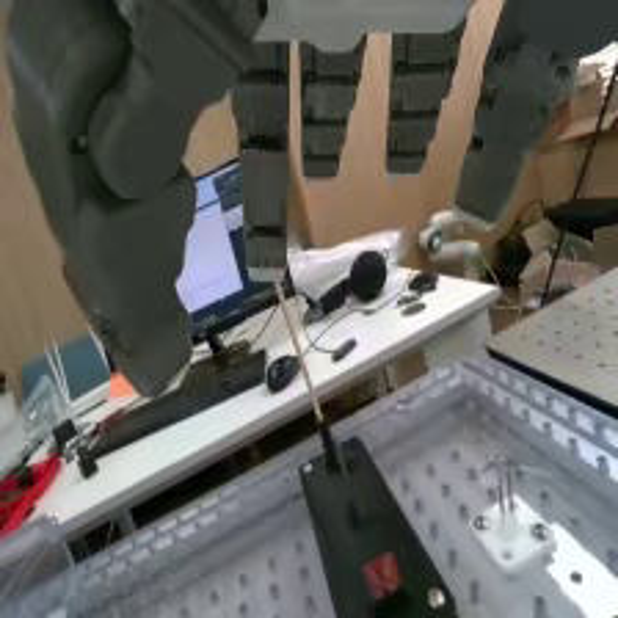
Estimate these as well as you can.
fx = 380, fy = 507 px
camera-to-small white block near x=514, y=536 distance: 0.24 m
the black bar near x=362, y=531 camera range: 0.29 m
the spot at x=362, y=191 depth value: 2.72 m
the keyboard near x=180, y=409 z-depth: 0.87 m
